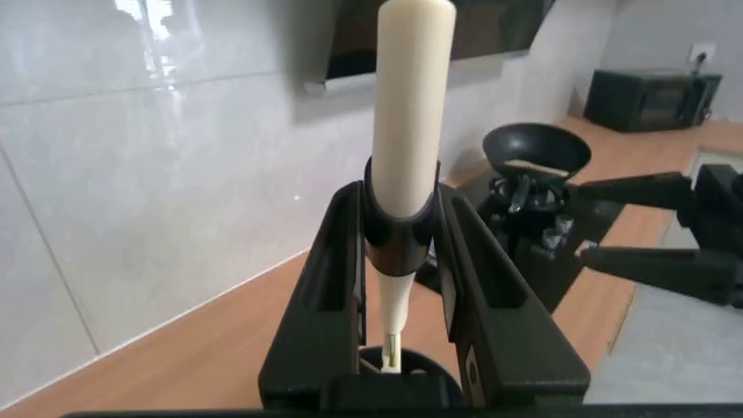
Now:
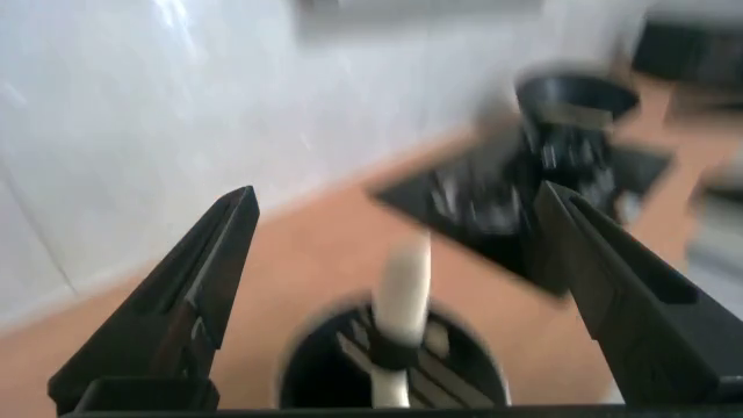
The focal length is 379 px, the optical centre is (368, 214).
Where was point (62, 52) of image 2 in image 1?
[100, 149]
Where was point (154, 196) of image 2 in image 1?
[170, 261]
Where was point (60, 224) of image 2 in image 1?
[89, 292]
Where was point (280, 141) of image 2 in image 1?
[278, 202]
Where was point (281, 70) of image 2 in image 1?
[279, 143]
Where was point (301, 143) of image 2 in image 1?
[297, 202]
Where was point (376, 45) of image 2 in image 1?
[360, 113]
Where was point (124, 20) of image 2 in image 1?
[151, 117]
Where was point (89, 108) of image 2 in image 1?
[119, 191]
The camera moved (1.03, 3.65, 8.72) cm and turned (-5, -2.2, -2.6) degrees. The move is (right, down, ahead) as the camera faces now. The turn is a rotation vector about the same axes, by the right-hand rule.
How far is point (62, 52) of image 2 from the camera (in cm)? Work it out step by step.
In image 1: (100, 149)
Lens distortion: small
Corrected for the turn = (100, 149) rotated by (5, 2.2, 2.6) degrees = (120, 105)
Parallax in x = 120 - 62 = 58 px
Pixels from centre = 120 - 368 = -248 px
Depth = (focal length × move right - pixels from centre × move ahead) / parallax = (379 × 1.03 - (-248) × 8.72) / 58 = (390.37 - (-2162.56)) / 58 = 2552.93 / 58 = 44.0 cm
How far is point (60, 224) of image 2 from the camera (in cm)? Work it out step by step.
In image 1: (89, 292)
Lens distortion: small
Corrected for the turn = (89, 292) rotated by (5, 2.2, 2.6) degrees = (112, 245)
Parallax in x = 112 - 60 = 52 px
Pixels from centre = 112 - 368 = -256 px
Depth = (focal length × move right - pixels from centre × move ahead) / parallax = (379 × 1.03 - (-256) × 8.72) / 52 = (390.37 - (-2232.32)) / 52 = 2622.69 / 52 = 50.4 cm
